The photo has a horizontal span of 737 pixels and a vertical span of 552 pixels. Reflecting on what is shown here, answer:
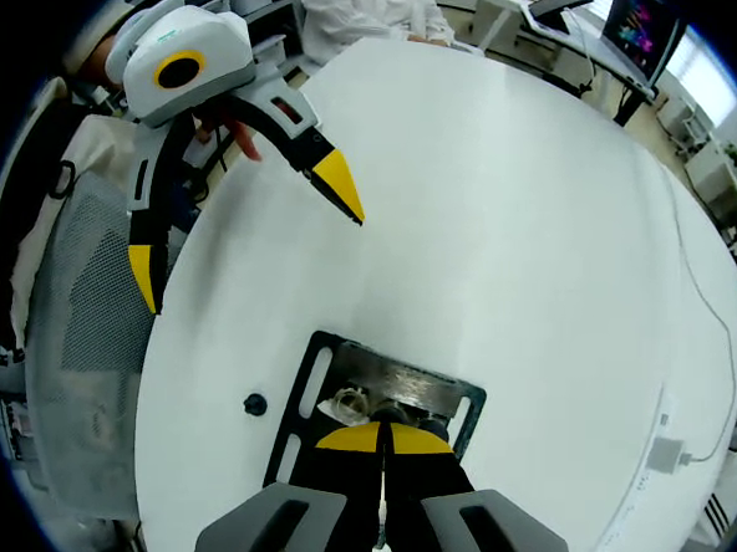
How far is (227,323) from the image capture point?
203mm

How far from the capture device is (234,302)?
0.682ft

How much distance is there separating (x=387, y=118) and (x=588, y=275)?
26.5 cm

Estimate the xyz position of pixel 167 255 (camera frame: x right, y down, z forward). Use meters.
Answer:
(-0.140, -0.018, 0.145)

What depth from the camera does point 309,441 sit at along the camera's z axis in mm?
164

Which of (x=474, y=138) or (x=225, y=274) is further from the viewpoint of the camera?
(x=474, y=138)

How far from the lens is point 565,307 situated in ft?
0.595

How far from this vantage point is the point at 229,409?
0.180 m

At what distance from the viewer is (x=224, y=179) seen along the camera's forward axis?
25.5 cm

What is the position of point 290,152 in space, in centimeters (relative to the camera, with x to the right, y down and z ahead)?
(-4.6, -7.4, 14.0)

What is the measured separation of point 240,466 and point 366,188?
27.3 cm

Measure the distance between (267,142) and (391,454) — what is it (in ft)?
1.040

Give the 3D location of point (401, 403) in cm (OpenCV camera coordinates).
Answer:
(1.8, 7.1, 13.4)

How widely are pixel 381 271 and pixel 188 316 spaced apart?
187mm

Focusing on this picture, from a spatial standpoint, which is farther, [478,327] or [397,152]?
[397,152]

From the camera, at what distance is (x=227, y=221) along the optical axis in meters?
0.235

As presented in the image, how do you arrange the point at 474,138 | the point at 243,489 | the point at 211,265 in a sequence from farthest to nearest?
the point at 474,138
the point at 211,265
the point at 243,489

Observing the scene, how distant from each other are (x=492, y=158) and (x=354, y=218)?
0.574 ft

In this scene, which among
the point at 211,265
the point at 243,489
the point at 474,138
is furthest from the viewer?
the point at 474,138

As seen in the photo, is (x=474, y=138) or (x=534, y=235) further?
(x=474, y=138)

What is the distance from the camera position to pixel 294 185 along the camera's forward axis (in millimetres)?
239

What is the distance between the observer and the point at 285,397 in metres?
0.181

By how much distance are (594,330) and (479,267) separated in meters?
0.131
